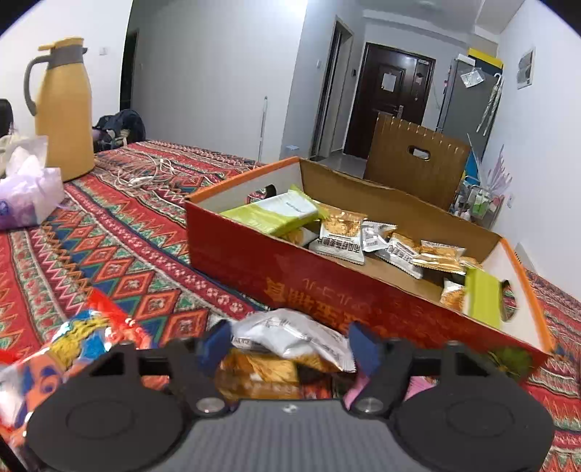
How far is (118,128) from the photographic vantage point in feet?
5.396

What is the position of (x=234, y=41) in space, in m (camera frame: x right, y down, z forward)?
(-0.620, -2.352, 2.106)

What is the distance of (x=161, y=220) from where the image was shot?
305 millimetres

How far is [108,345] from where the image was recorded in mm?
133

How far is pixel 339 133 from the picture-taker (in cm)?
396.3

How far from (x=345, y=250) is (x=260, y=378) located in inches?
7.46

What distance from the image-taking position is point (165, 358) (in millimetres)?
78

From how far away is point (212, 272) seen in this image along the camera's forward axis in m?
0.234

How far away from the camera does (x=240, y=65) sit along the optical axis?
7.338 feet

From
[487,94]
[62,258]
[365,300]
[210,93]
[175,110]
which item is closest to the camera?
[365,300]

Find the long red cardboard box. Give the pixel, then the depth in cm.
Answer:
(326, 286), 18.1 cm

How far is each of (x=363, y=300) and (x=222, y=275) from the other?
0.123 meters

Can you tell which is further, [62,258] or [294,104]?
[294,104]

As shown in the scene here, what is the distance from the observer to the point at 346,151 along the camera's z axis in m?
4.277

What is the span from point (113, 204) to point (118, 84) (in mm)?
2584

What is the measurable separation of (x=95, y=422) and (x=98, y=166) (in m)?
0.614

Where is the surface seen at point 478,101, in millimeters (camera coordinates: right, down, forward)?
(1794, -1546, 1789)

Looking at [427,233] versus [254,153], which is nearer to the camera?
[427,233]
